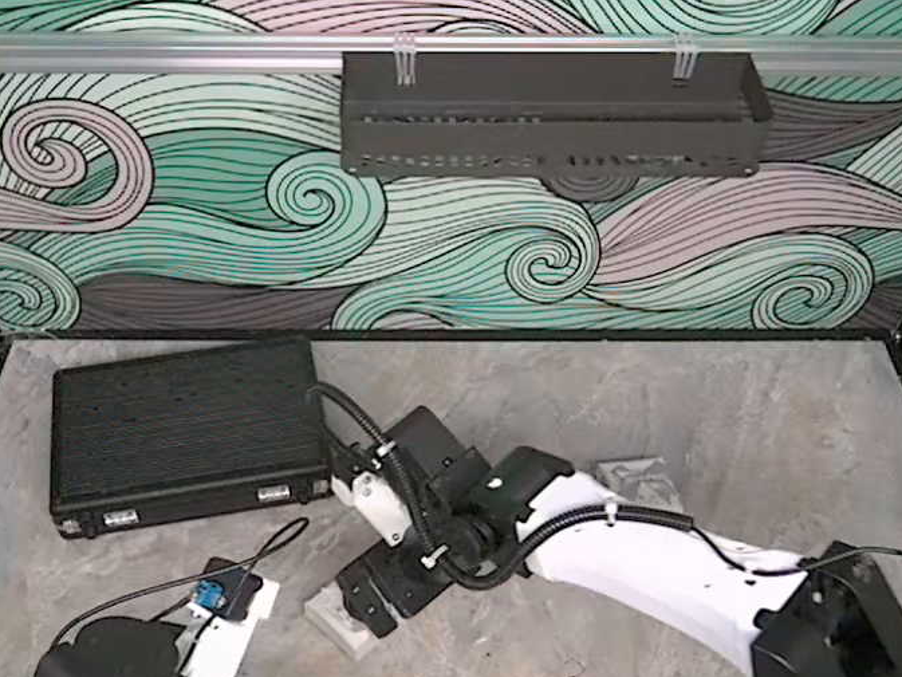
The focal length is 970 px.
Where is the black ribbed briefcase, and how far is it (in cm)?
(137, 445), 105.0 cm
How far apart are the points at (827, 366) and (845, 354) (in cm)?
3.6
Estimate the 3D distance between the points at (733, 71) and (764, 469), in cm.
43.3
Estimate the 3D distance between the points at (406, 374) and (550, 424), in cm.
18.8
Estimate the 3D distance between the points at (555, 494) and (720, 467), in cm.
52.3
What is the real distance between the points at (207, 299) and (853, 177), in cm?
78.4
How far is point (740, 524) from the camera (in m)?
1.05
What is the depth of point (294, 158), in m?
1.09
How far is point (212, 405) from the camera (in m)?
1.07
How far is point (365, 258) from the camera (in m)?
1.20
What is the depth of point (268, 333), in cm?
126.2
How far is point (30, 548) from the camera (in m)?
1.04
